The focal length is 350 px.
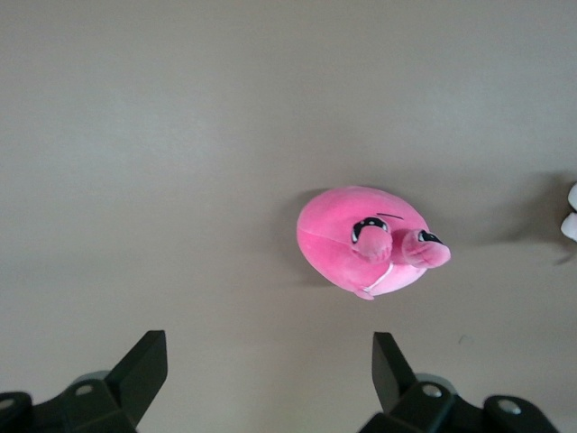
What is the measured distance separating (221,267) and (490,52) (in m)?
0.539

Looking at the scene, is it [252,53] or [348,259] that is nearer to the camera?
[348,259]

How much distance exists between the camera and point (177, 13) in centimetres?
50.3

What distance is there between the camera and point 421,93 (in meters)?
0.537

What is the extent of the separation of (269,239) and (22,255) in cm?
40.3

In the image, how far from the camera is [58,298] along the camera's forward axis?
0.579 meters

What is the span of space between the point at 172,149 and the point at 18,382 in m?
0.494

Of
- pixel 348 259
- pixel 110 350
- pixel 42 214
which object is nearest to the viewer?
pixel 348 259

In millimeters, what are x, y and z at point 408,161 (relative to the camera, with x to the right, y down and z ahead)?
(188, -93, 557)

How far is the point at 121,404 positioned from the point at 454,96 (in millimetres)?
583

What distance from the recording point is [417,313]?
1.991 feet

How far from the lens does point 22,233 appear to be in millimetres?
556

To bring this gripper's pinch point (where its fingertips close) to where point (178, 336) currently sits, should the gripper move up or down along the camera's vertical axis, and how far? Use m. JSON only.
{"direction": "down", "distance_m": 0.139}

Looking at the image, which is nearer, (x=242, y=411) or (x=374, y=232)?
(x=374, y=232)

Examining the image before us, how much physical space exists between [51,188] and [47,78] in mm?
164

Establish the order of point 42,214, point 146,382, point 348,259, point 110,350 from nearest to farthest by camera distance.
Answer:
point 146,382 → point 348,259 → point 42,214 → point 110,350

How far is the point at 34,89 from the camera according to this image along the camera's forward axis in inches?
20.30

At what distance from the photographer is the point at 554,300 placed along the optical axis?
61.1 cm

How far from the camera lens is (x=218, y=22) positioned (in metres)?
0.507

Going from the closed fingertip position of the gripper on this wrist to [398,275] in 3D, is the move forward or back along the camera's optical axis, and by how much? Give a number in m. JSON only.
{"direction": "forward", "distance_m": 0.277}

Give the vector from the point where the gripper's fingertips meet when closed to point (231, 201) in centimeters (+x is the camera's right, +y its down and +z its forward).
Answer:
(-8.6, -9.2, 39.4)

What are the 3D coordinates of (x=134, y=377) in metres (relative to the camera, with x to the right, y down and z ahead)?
(-0.055, 0.055, 0.122)

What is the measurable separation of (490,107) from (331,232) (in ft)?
1.112

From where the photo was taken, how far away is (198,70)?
0.519 m

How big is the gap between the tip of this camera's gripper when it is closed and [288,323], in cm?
45.3

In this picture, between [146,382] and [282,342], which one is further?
[282,342]

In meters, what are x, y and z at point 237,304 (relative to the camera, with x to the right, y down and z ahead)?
(-0.091, 0.142, 0.592)
